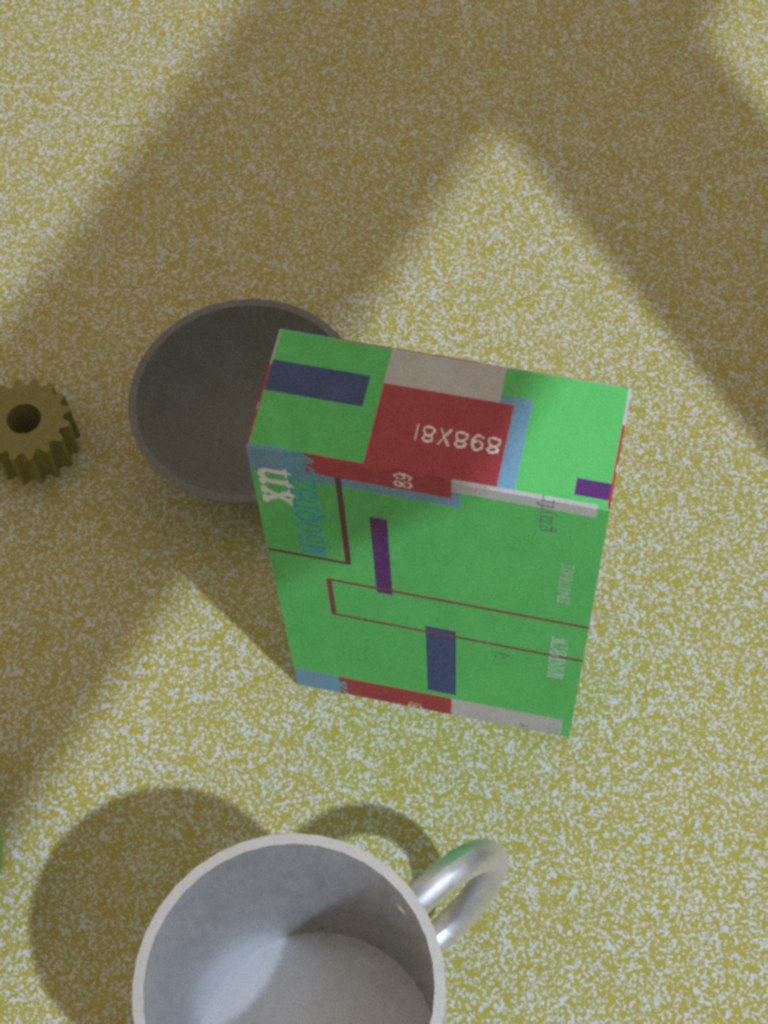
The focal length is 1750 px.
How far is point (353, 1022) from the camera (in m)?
0.574
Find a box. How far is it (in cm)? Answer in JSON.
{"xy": [435, 524], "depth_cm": 49.0}
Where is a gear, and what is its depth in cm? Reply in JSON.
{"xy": [44, 435], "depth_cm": 65.9}
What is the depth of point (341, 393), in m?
0.478
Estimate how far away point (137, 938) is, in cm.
59.3
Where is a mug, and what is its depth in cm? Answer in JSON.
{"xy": [309, 935], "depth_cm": 58.8}
